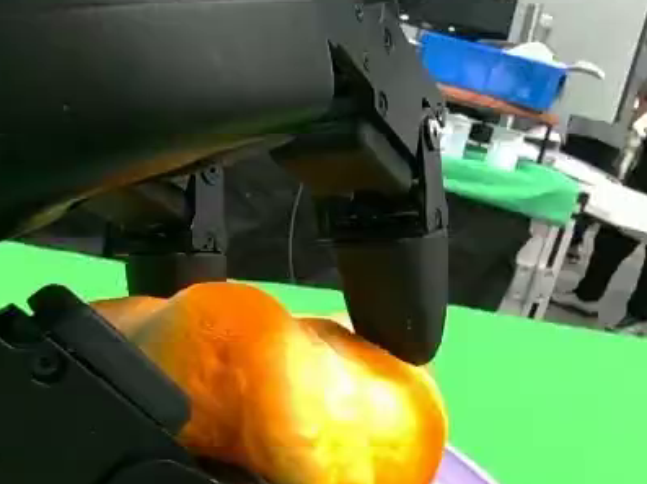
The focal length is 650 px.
**How far away does the spot at (509, 157) sit from the point where this was shot? Give it in centimetres. A rough figure will do. Return JSON.**
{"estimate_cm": 104}

**Work out how far the spot at (28, 66) is from the camera's viewpoint. Give it in centimetres. A rough figure will do. Return JSON.**
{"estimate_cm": 6}

**Distance, the spot at (576, 455) to the spot at (479, 253)? Give it in centimetres. A rough figure will do. Return JSON.**
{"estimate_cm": 71}

**Estimate how far from the lens the spot at (576, 455) is. Give it in centimetres. A rough figure will do. Return JSON.**
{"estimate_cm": 33}

**Estimate the camera's range to the spot at (261, 211). Give it in centimetres. A rough figure will do. Return JSON.**
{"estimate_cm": 93}

**From this vantage point, how far off is the spot at (494, 284)? Give it in centimetres. A rough figure will do. Return JSON.**
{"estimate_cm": 104}

